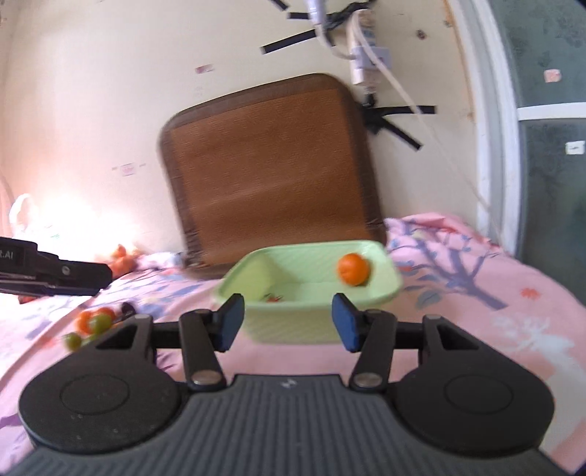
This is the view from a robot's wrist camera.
[request] What depth would a depth sensor at the camera report for the spot at pixel (275,367)? Say it as you would aloud.
[reply] twenty-one centimetres
[request] So how far is the spot at pixel (457,59) from the spot at pixel (309,256)? Say it as you would aloud.
[reply] fifty-three centimetres
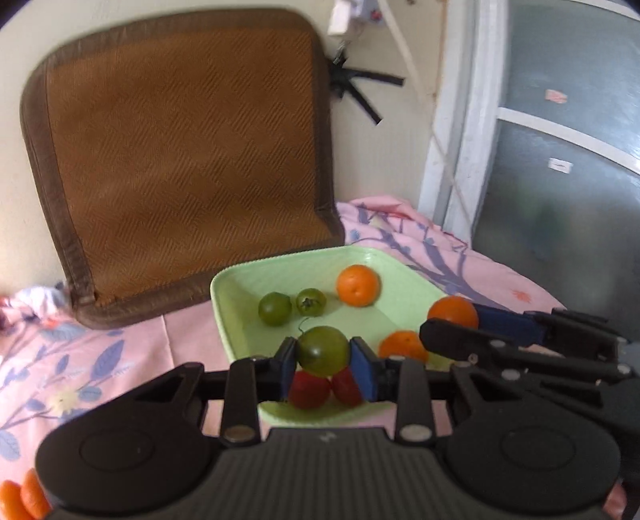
[request] What depth would a depth sensor at the camera report for the spot at pixel (541,343)? Say it as you would aloud.
[reply] thirteen centimetres
[request] So how far is the spot at pixel (541,343) from the spot at pixel (332,56)? Say it as you would aloud.
[reply] forty-one centimetres
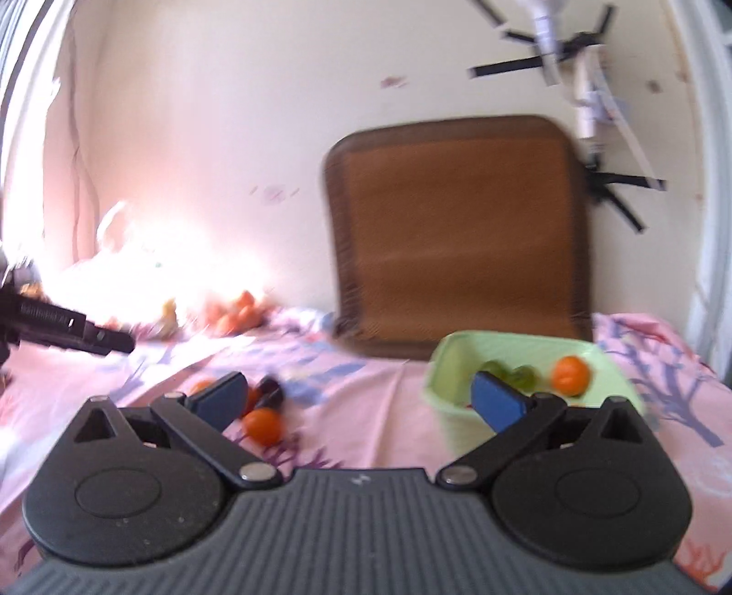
[request] What depth would a depth sensor at the camera report for the spot at pixel (249,118)? Say it as you would aloud.
[reply] fifty centimetres
[request] So how far is the spot at pixel (324,181) from the spot at pixel (223,112)? Say it as you would aloud.
[reply] twenty-five centimetres
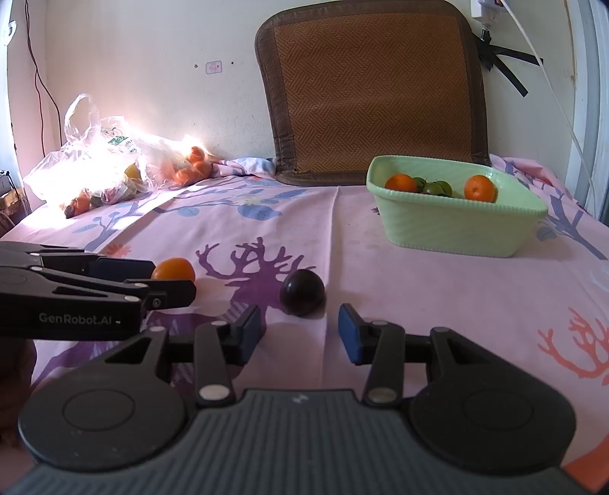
[request] What depth would a depth sensor at the camera report for the spot at pixel (223,318)? Say it as you would aloud.
[reply] seventeen centimetres
[request] So how far is the spot at pixel (162,51) from the spot at pixel (331,478)? Say it as you would aloud.
[reply] sixty-five centimetres
